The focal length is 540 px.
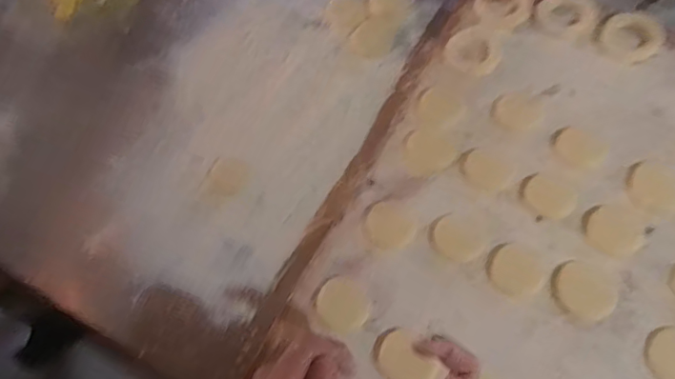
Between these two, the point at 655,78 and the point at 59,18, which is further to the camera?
the point at 59,18

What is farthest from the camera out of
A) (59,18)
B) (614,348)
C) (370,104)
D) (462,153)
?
(59,18)

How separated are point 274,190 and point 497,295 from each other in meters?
0.268

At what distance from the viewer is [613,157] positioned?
1.887ft

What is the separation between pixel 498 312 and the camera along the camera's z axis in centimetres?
51.6

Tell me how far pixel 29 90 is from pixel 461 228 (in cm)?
56.0

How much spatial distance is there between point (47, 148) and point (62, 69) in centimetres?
11.3

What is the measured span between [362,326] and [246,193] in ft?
0.681

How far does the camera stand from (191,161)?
2.100 feet

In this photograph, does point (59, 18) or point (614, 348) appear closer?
point (614, 348)

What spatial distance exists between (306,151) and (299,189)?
0.155 ft

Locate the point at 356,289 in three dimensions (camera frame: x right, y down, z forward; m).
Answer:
(0.018, 0.099, 0.535)

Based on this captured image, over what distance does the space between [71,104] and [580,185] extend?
0.609m

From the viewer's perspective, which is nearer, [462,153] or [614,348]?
[614,348]

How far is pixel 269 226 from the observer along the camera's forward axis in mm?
606

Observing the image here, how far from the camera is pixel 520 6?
66.1 cm

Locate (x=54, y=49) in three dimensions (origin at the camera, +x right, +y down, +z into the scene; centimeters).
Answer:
(-37.2, -18.5, 70.9)

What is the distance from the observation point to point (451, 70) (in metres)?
0.632

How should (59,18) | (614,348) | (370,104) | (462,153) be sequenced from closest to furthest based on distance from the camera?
(614,348)
(462,153)
(370,104)
(59,18)

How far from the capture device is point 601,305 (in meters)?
0.513

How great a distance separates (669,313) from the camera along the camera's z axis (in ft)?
1.655

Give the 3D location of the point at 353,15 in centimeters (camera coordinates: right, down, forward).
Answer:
(2.0, -22.6, 70.1)

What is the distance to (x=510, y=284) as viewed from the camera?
52.6cm
